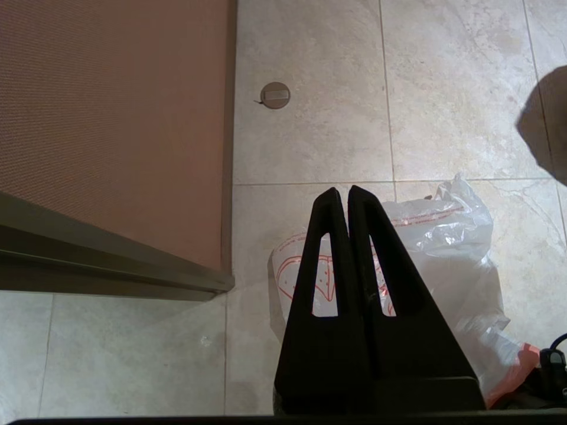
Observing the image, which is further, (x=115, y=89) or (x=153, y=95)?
(x=153, y=95)

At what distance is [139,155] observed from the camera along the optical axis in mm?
338

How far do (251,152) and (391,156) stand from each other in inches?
10.21

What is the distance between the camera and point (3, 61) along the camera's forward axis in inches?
7.69

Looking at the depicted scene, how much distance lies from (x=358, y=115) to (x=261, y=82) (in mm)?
199

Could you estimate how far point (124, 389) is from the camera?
2.027ft

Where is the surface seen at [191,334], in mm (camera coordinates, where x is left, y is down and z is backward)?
(151, 201, -638)

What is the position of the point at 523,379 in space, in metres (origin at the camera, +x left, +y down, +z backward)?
(-0.292, 0.204, -0.443)

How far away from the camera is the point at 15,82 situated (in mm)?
202

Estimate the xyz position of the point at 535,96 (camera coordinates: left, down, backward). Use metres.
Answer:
(-0.495, -0.228, -0.721)

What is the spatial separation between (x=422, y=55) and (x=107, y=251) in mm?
724

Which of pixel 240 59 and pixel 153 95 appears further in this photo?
pixel 240 59

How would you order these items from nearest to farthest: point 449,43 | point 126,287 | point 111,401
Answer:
point 126,287 < point 111,401 < point 449,43

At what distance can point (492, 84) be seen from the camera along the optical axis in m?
0.734

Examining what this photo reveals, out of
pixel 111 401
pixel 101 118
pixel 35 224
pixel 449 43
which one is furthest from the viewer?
pixel 449 43

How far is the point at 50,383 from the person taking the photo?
624 millimetres

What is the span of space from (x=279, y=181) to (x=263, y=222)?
8.2cm

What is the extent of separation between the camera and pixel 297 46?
781 mm

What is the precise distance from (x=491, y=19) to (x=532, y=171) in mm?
338

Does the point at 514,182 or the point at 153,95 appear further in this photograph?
the point at 514,182

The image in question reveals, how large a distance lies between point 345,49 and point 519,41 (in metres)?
0.351

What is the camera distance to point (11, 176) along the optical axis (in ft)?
0.647

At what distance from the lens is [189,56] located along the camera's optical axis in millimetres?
490
